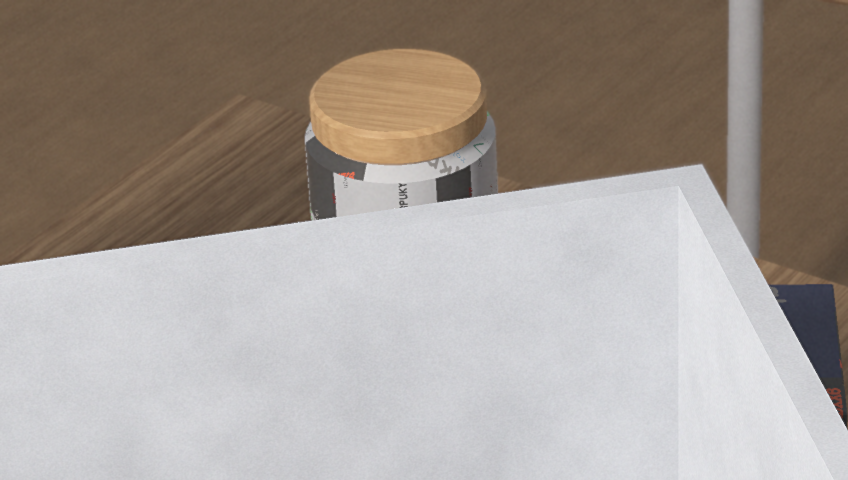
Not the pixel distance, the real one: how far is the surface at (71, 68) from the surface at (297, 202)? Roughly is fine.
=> approx. 1.9 m
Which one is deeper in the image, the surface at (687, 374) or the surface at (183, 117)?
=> the surface at (183, 117)
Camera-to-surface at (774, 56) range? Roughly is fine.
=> approx. 3.1 m
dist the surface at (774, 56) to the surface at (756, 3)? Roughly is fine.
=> approx. 0.8 m
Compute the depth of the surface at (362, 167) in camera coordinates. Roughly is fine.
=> approx. 1.1 m
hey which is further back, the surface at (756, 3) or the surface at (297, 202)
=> the surface at (756, 3)
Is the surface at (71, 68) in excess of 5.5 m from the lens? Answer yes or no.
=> no
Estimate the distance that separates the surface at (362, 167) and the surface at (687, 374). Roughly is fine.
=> approx. 0.2 m
